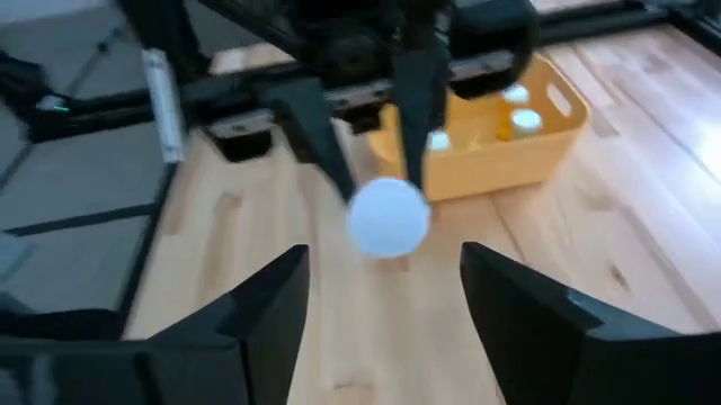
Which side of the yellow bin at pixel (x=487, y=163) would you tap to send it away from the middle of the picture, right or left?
left
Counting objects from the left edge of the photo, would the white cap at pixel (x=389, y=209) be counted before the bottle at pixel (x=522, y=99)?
yes
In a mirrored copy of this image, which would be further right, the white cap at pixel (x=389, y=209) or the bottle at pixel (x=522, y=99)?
the white cap
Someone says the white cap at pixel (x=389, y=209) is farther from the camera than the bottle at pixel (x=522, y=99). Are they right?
no
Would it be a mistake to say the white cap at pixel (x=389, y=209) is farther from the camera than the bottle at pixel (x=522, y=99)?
yes
